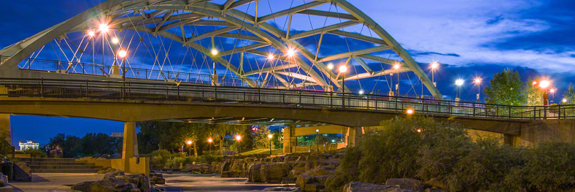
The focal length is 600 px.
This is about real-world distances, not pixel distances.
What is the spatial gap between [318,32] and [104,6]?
30.2 metres

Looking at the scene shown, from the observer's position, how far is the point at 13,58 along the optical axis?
1981 inches

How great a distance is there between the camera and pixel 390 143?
1118 inches

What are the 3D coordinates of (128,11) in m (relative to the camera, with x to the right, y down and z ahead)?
(-15.73, -8.40, 59.92)

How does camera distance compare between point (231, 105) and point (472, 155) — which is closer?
point (472, 155)

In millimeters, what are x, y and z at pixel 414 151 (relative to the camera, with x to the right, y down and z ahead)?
(5884, 2575, 27629)

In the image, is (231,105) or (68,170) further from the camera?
(231,105)

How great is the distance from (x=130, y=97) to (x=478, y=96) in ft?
172

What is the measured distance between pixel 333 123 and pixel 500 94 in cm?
3176

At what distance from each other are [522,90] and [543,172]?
57.1 metres

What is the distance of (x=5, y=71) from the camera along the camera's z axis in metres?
49.1

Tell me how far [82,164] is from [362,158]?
17.7m

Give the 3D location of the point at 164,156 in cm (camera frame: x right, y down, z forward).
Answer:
(-1602, 791, 7849)

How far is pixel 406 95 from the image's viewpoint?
78502 mm

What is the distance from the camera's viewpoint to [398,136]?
94.0ft

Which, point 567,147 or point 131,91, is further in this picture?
point 131,91

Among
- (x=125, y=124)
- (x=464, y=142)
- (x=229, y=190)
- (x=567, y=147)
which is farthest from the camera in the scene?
(x=125, y=124)

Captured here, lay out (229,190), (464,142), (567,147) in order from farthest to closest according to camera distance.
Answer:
(229,190) > (464,142) > (567,147)

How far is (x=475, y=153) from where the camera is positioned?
23.5 meters

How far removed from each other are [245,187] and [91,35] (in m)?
34.7

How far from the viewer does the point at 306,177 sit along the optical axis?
32.2 m

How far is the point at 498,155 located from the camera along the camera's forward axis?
23.5 metres

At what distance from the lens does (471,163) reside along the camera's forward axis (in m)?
23.2
